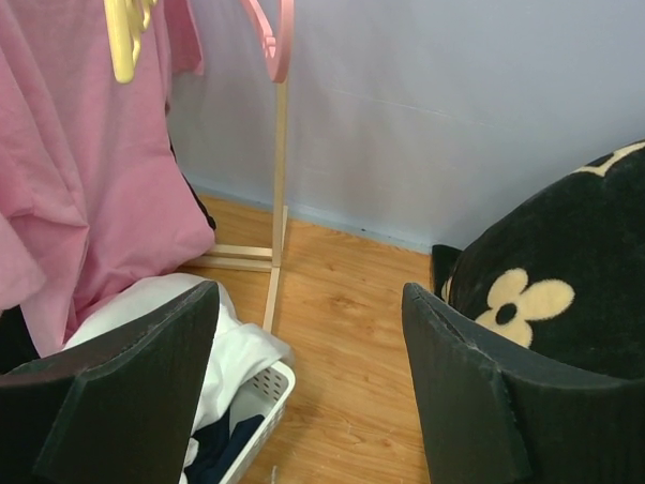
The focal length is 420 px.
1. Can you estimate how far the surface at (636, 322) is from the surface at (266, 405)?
38.3 cm
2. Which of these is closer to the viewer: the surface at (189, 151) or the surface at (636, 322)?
the surface at (636, 322)
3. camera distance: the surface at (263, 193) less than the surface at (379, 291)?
no
